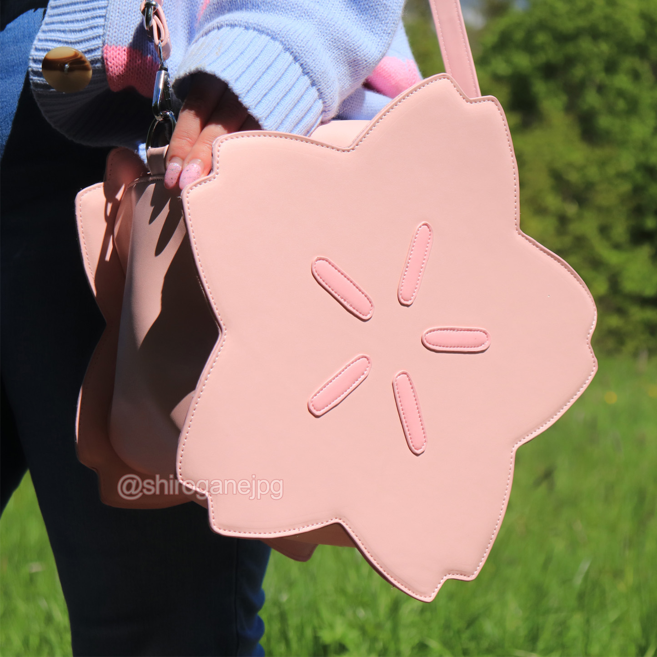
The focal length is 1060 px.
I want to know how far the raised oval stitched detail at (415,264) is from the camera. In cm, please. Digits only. 61.0
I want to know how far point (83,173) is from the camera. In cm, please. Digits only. 68.7
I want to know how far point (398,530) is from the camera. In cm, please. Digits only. 61.0
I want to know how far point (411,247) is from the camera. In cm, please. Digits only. 60.9
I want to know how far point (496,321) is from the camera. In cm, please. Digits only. 63.1
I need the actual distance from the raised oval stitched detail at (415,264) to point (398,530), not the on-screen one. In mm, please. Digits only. 153
